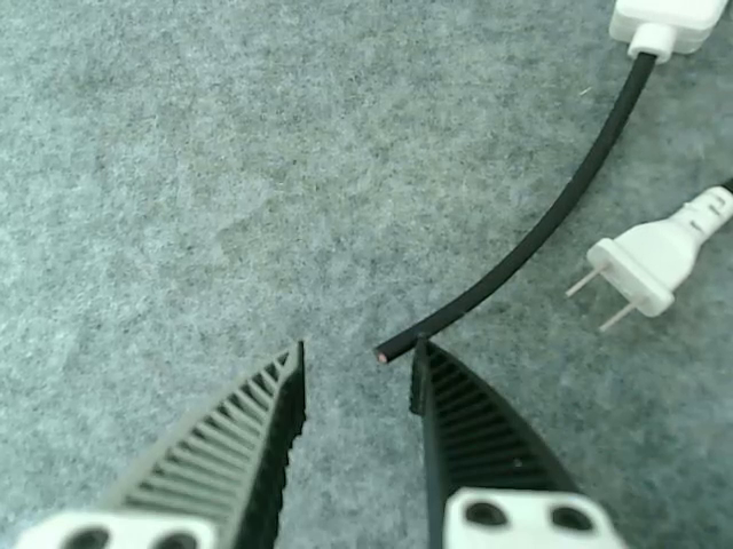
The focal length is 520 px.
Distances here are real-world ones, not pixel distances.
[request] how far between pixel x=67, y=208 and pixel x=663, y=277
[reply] 19.8 cm
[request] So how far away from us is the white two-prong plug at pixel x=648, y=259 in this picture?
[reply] 13.7 cm
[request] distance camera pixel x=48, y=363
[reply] 17.7 cm
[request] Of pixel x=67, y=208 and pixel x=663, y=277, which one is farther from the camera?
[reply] pixel x=67, y=208
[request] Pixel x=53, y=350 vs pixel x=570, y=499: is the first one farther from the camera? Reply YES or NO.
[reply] YES
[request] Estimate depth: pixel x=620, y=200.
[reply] 15.5 cm
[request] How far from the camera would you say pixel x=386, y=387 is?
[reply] 15.3 cm
